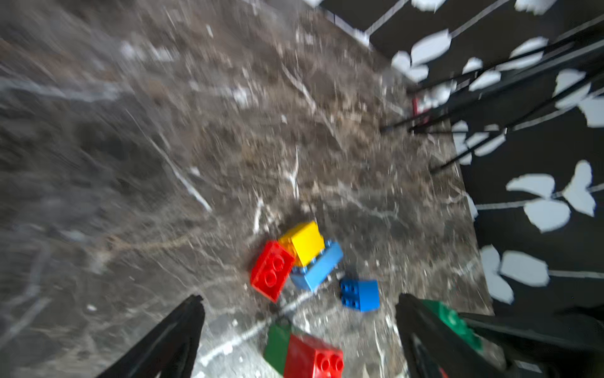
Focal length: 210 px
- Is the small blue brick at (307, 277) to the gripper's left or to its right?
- right
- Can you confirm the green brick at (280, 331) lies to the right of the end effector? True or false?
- false
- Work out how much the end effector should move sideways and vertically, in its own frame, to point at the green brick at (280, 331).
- left by 1in, then down by 5in
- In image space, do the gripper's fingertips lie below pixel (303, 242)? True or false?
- true
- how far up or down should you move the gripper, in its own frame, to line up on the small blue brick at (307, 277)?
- down by 4in
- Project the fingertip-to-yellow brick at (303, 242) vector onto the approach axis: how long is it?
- 5in
